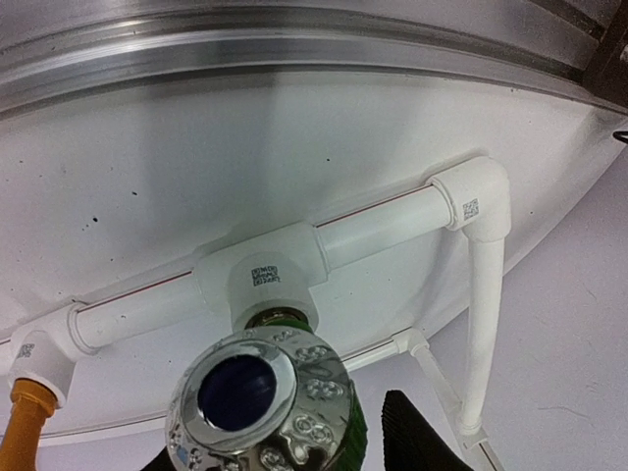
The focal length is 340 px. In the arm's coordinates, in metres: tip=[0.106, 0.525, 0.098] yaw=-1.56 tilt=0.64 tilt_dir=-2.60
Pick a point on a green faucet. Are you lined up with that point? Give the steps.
Green faucet: pixel (260, 406)
Going straight down, the gripper lands at: (232, 180)
Gap right in the image ≈ -0.013 m, ignoring height (the point only appears right of the landing spot because of the viewpoint)
Gap up in the image ≈ 0.023 m, ignoring height (the point only appears below the landing spot because of the viewpoint)
Image right, in the arm's axes = (cos(yaw), sin(yaw)) = (cos(-1.56), sin(-1.56)) = (0.011, -1.000)
Image up, in the arm's axes = (-sin(yaw), cos(yaw)) = (1.000, 0.011)
Move = gap right * image right + gap up * image up = -0.013 * (0.011, -1.000) + 0.023 * (1.000, 0.011) = (0.023, 0.013) m
Goal = tip + move = (0.106, 0.525) + (0.023, 0.013) = (0.129, 0.538) m
Distance to move = sqrt(0.023^2 + 0.013^2) = 0.026 m
Lined up (within 0.02 m)? 0.026 >= 0.02, so no
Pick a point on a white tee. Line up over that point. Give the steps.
White tee: pixel (266, 280)
Going straight down, the gripper lands at: (232, 180)
Gap right in the image ≈ 0.002 m
Gap up in the image ≈ -0.031 m
Image right, in the arm's axes = (cos(yaw), sin(yaw)) = (cos(-1.56), sin(-1.56)) = (0.011, -1.000)
Image up, in the arm's axes = (-sin(yaw), cos(yaw)) = (1.000, 0.011)
Move = gap right * image right + gap up * image up = 0.002 * (0.011, -1.000) + (-0.031) * (1.000, 0.011) = (-0.031, -0.002) m
Goal = tip + move = (0.106, 0.525) + (-0.031, -0.002) = (0.075, 0.523) m
Distance to move = sqrt((-0.031)^2 + (-0.002)^2) = 0.031 m
Already lined up (within 0.02 m)? 0.031 >= 0.02, so no
